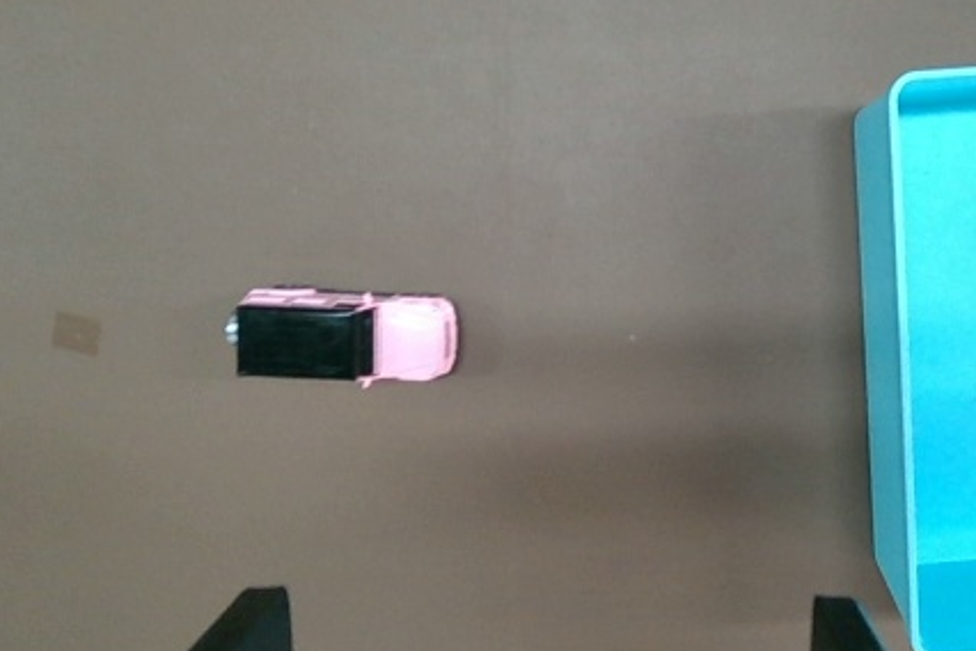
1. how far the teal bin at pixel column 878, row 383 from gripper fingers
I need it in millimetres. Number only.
400
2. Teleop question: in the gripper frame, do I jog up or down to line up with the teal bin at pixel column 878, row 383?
down
